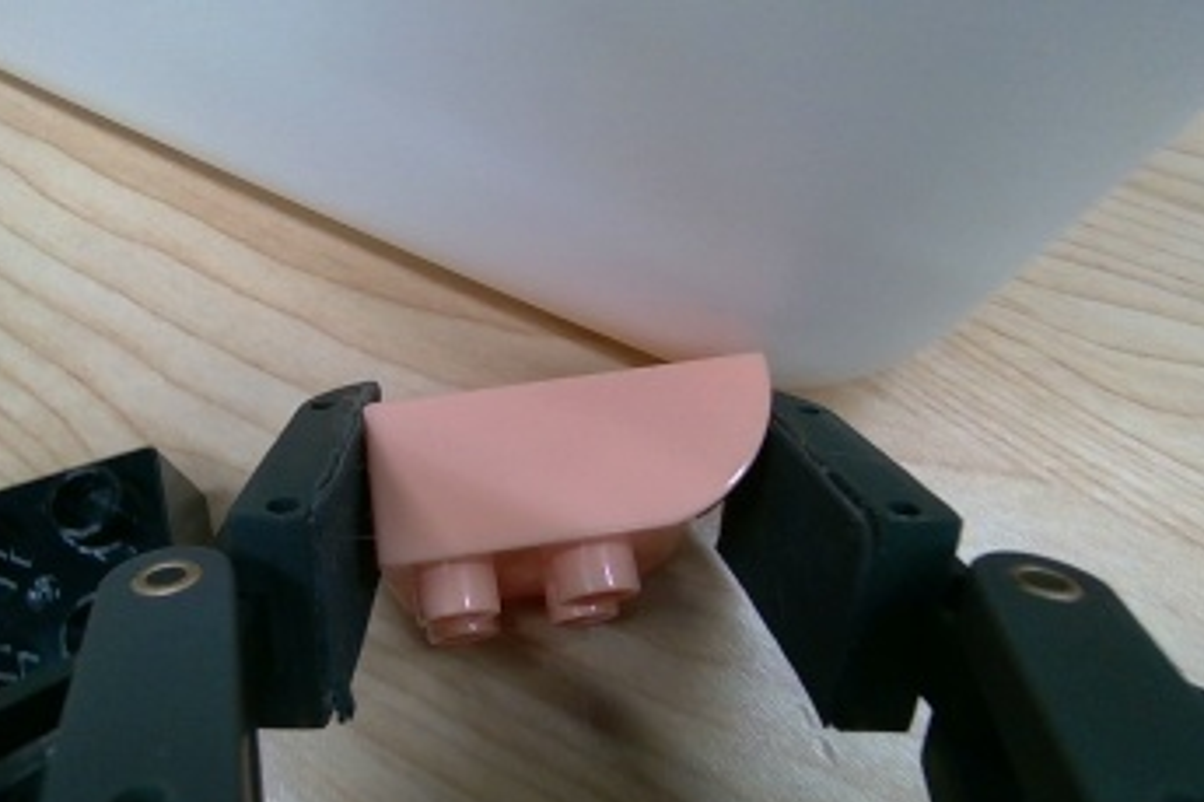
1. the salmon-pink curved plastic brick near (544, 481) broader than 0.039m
Nope
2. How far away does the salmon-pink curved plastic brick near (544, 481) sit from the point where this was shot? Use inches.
Close to 3.2in.
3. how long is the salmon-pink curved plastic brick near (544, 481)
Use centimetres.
Around 3.8cm long.
